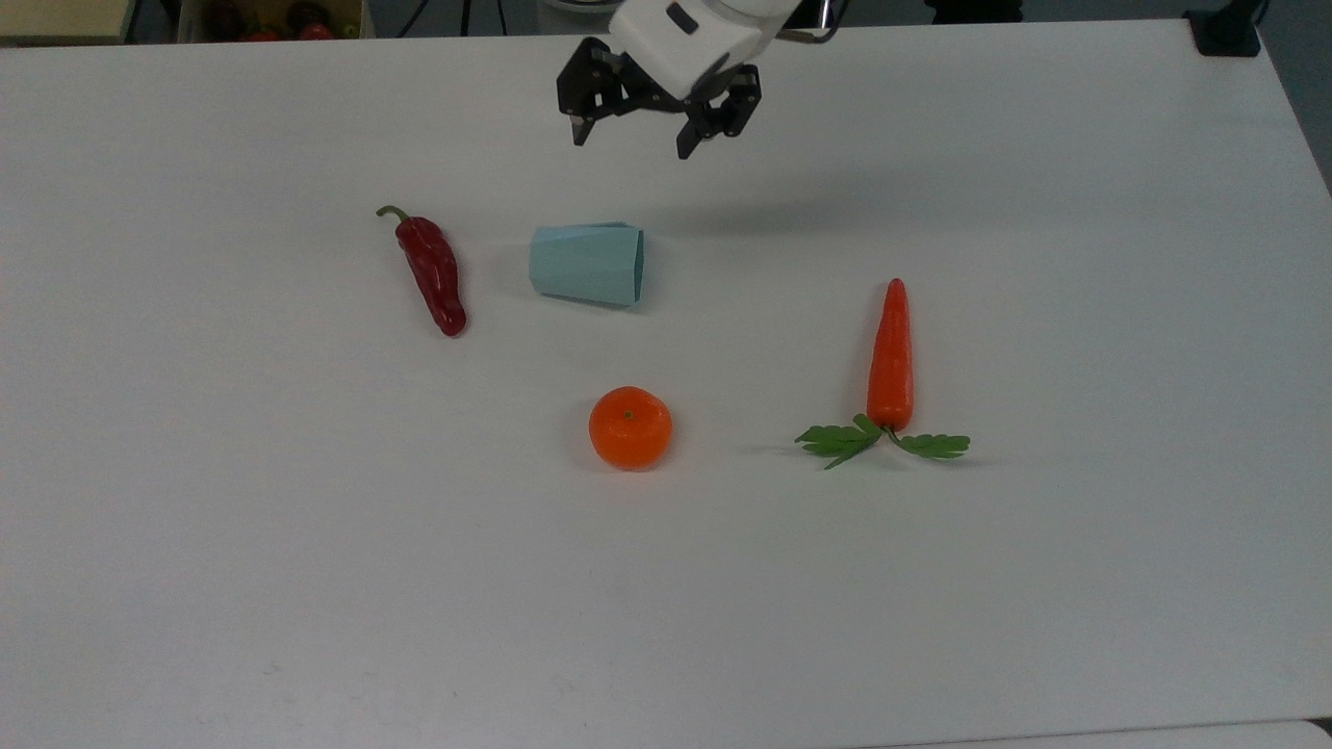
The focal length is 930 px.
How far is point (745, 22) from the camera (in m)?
0.580
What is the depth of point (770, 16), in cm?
57.9
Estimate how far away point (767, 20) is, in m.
0.583
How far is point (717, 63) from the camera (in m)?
0.599
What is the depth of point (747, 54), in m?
0.617
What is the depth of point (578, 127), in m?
0.739
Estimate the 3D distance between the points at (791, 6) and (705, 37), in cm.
6.2
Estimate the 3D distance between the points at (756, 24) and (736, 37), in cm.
1.7
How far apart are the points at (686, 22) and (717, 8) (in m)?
0.021
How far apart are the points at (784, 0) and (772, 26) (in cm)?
2.6
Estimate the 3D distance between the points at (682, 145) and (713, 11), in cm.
21.4
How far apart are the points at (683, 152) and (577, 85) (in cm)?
13.2
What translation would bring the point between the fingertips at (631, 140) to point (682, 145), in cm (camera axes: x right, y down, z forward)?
4.3, 0.1, 0.9
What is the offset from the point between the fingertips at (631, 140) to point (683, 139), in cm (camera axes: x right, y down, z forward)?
4.4, -0.2, 0.6
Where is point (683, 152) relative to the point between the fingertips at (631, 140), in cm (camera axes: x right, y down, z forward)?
4.4, 0.8, 0.5
